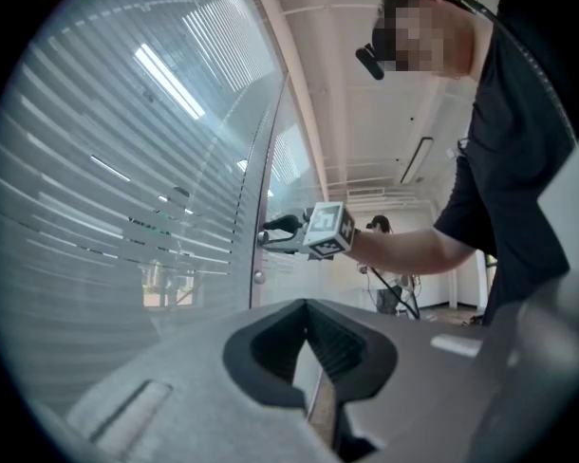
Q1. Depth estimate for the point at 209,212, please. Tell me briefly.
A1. Roughly 0.24 m.

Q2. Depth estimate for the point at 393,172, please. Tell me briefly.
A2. Roughly 2.90 m.

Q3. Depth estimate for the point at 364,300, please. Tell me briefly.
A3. Roughly 2.89 m.

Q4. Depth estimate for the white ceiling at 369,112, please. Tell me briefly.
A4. Roughly 1.76 m.

